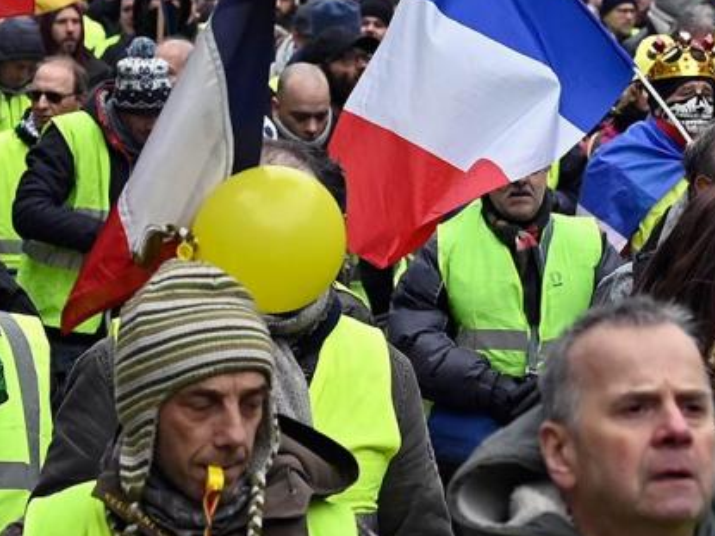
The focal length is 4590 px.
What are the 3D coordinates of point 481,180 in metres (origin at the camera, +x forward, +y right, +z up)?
(10.17, 0.27, 0.19)

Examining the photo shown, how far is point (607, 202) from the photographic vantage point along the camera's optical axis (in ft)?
42.5

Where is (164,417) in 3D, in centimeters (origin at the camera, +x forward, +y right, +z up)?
(649, -27, -21)

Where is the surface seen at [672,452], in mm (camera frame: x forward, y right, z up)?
(5502, 377, -220)

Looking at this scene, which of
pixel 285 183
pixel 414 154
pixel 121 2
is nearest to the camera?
pixel 285 183

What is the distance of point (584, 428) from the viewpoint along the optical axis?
5641 mm

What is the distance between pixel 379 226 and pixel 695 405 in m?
4.86

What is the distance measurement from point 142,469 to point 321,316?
1.91m

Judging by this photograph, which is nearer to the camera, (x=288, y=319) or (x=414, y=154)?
(x=288, y=319)

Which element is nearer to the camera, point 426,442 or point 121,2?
point 426,442

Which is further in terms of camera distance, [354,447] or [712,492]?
[354,447]

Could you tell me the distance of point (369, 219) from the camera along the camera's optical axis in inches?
413

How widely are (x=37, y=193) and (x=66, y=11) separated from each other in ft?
18.6

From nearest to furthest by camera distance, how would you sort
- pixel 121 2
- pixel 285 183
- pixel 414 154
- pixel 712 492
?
1. pixel 712 492
2. pixel 285 183
3. pixel 414 154
4. pixel 121 2

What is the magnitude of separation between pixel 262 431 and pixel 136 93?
7.24 meters

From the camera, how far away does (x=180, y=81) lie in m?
8.67

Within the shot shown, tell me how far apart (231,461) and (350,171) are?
3.98 meters

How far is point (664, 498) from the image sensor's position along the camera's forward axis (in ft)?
18.0

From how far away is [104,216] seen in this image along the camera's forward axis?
1402cm

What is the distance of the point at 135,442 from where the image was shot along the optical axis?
6.48 meters

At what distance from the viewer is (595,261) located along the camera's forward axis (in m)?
11.5

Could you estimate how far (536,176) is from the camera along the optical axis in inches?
452

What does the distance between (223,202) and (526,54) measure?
105 inches
